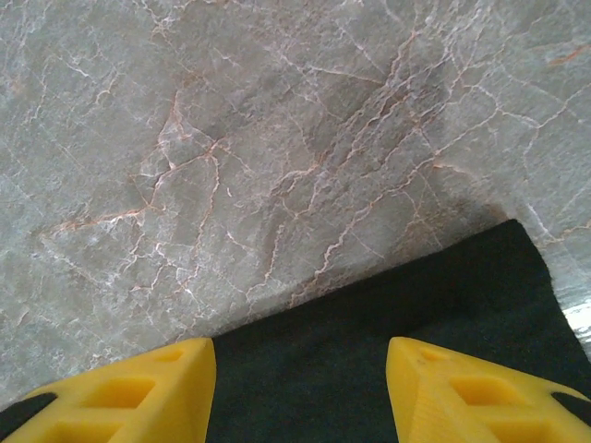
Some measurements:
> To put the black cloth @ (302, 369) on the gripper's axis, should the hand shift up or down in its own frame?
down
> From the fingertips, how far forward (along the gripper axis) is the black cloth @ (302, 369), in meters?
around 0.017 m
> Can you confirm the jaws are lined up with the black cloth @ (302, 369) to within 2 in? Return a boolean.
true
